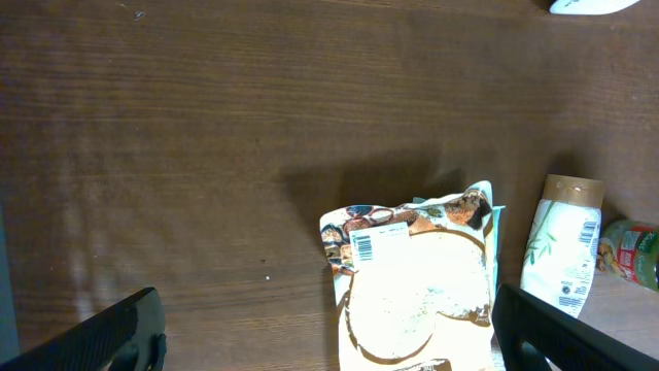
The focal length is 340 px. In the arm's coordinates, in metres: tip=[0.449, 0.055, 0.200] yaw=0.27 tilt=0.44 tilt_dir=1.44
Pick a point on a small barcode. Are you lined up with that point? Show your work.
Small barcode: pixel (362, 241)
Where the gripper would land: (285, 212)
Error right in the image ≈ 0.062 m
Error up in the image ≈ -0.021 m
Image right, in the arm's axes = (cos(yaw), sin(yaw)) = (cos(0.27), sin(0.27)) = (0.964, 0.267)
Image up, in the arm's axes = (-sin(yaw), cos(yaw)) = (-0.267, 0.964)
Move = error right × image right + error up × image up = 0.062 × (0.964, 0.267) + (-0.021) × (-0.267, 0.964) = (0.065, -0.004) m
New position = tip + move = (0.449, 0.055) + (0.065, -0.004) = (0.514, 0.051) m
Length of the move = √(0.065² + (-0.004)²) = 0.065 m
Lined up (within 0.02 m)? 0.065 ≥ 0.02, so no
